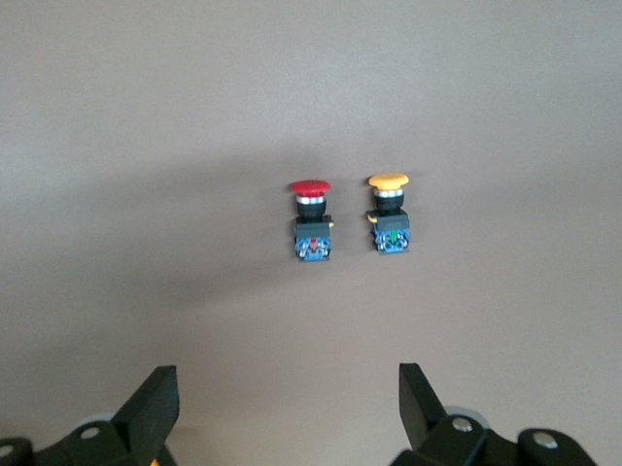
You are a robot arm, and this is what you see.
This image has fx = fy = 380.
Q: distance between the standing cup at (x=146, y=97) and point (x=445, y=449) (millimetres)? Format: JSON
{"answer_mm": null}

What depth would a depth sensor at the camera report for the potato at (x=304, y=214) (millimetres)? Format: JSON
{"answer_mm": null}

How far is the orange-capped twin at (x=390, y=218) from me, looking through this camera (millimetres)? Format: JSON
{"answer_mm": 373}

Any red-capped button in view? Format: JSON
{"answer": true}

